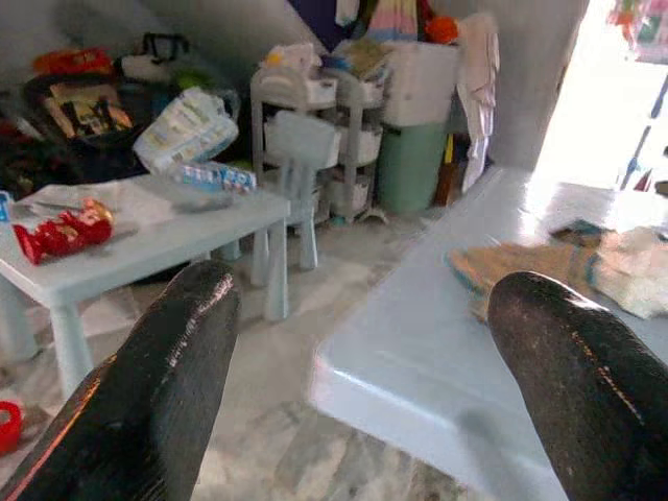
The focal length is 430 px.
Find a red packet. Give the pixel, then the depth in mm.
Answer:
(57,232), 873 mm

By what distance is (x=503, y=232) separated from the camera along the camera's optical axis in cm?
54.8

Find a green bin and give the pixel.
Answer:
[412,166]

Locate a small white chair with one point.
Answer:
[297,147]

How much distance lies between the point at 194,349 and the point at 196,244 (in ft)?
3.289

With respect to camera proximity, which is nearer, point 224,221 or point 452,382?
point 452,382

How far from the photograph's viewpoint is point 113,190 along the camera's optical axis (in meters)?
1.225

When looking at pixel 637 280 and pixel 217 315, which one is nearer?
pixel 217 315

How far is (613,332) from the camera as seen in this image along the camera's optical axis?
2.81 inches

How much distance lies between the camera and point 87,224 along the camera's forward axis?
908 millimetres

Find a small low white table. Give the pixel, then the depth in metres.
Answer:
(137, 234), 1.009 metres

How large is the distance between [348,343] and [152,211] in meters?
0.981

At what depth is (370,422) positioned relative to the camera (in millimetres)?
274

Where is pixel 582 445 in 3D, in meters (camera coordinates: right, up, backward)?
(0.039, -0.031, -0.069)

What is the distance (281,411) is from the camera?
1.131 meters

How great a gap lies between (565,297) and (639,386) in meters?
0.023

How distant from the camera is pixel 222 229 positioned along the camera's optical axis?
1.089 meters

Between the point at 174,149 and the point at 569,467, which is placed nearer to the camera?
the point at 569,467

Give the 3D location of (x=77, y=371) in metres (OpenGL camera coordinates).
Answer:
(-0.558, -0.255, -0.904)

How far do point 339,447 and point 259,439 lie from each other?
7.87 inches

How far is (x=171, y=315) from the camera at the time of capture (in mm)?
74
